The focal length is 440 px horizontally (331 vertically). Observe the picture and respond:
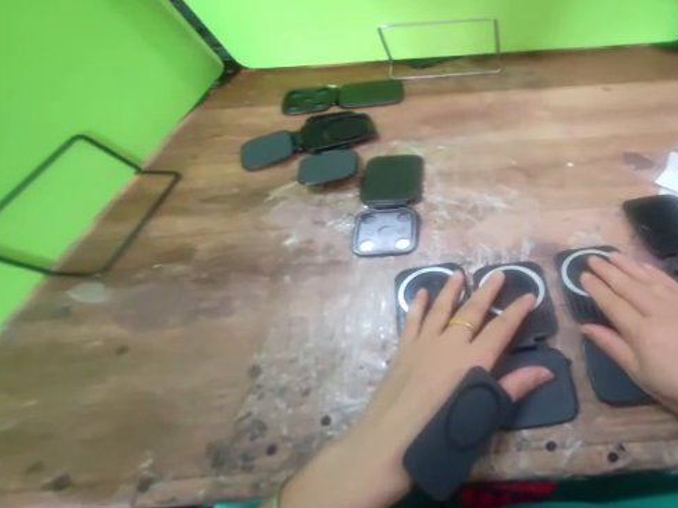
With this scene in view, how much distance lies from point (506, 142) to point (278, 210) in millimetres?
252

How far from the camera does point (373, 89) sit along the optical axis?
540 millimetres

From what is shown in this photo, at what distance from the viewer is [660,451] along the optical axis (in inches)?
11.46

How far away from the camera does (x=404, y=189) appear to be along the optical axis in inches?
17.68

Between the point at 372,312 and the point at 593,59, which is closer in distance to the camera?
the point at 372,312

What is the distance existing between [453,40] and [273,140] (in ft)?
0.90

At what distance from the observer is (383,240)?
1.413ft

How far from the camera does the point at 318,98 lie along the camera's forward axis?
55.7 cm

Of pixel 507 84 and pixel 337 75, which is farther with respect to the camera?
pixel 337 75

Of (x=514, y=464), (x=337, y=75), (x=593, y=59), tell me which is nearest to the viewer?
(x=514, y=464)

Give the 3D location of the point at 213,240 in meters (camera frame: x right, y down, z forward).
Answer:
(-0.112, -0.022, 0.500)

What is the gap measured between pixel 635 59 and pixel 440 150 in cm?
32.6

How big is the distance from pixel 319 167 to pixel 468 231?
0.19 meters

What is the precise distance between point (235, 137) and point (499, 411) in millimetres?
458

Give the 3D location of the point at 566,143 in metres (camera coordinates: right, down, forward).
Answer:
(0.230, -0.145, 0.414)

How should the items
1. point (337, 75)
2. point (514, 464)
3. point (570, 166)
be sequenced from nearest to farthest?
point (514, 464)
point (570, 166)
point (337, 75)

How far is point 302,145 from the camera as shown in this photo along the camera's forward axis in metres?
0.52

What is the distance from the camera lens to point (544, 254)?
372mm

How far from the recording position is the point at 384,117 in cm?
50.9

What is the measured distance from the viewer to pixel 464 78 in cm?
50.8

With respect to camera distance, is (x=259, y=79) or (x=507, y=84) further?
(x=259, y=79)

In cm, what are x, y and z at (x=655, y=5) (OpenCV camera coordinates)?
(35.5, -38.3, 37.4)

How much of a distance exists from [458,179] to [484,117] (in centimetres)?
11.5
